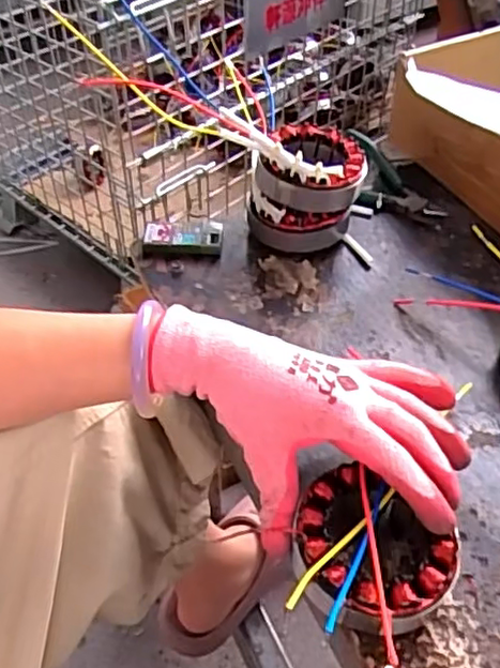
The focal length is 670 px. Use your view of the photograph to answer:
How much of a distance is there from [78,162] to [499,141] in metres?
0.93

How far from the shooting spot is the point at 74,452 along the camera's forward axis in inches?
16.91

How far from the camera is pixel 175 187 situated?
1.12m

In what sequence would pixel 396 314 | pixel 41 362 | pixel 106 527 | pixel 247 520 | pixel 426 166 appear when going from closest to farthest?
pixel 41 362 < pixel 106 527 < pixel 396 314 < pixel 426 166 < pixel 247 520

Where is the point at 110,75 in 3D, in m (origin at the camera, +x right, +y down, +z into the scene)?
(-0.237, -0.441, 1.117)

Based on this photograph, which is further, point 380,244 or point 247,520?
point 247,520

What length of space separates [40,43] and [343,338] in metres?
0.93

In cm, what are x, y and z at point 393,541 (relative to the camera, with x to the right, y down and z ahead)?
(8.3, 12.1, 40.3)

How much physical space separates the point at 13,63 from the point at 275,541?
1.13 m

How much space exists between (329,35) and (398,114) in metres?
0.91

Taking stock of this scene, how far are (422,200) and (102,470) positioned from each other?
0.36m

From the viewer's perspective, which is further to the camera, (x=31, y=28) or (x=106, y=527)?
(x=31, y=28)

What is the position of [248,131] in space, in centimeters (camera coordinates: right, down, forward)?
(-0.1, -15.8, 51.7)

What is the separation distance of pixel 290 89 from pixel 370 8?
0.746 feet

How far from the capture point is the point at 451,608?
37.8 cm

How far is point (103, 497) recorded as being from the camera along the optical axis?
0.45m

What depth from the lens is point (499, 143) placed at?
20.94 inches

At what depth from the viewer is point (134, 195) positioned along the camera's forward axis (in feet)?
3.48

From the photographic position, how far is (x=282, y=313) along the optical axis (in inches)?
20.64

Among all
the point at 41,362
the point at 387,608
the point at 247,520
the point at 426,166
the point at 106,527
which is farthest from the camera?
the point at 247,520

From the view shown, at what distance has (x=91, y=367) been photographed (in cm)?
38.0

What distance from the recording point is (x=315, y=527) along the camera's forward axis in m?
0.37

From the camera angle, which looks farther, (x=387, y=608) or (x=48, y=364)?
(x=48, y=364)
